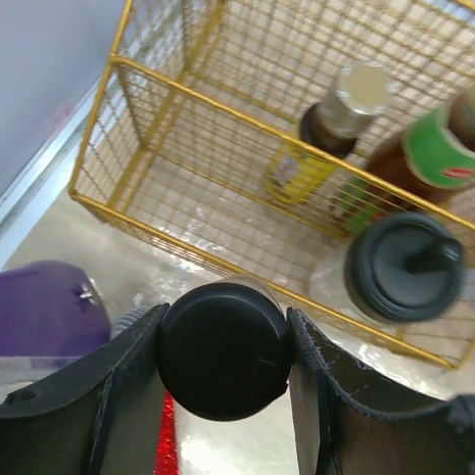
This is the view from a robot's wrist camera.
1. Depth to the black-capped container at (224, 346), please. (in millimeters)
It's 114 mm away.
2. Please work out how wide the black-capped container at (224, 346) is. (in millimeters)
Around 40 mm, I'd say.
